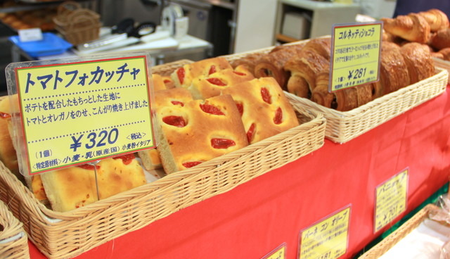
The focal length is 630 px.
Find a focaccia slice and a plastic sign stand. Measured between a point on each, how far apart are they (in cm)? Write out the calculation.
Focaccia slice: pixel (84, 182), depth ≈ 74.5 cm
Plastic sign stand: pixel (79, 109), depth ≈ 71.5 cm
Gap in the image plane ≈ 8.5 cm
Depth gap = 74.5 - 71.5 = 3.0 cm
Distance = √(gap in the image plane² + depth gap²) = √(8.5² + 3.0²) = 9.0 cm
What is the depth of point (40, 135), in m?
0.699
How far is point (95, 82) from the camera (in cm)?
72.5
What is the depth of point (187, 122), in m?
0.852
